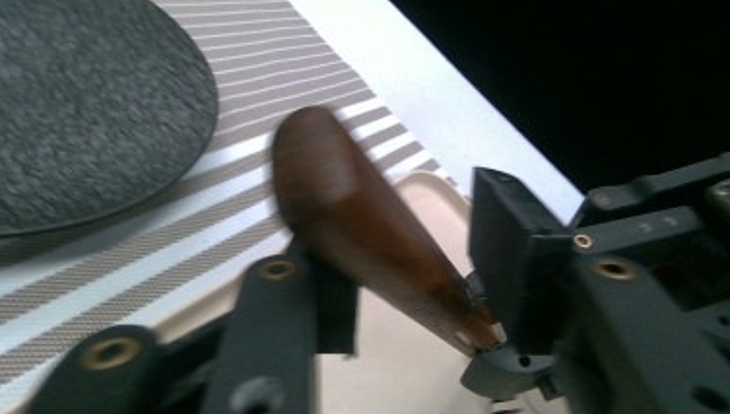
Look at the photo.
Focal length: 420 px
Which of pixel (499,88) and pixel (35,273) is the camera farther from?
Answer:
pixel (499,88)
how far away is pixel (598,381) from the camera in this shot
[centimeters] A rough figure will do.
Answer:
about 7cm
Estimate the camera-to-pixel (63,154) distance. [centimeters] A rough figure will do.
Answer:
about 21cm
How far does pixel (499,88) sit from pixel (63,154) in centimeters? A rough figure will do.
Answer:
about 55cm
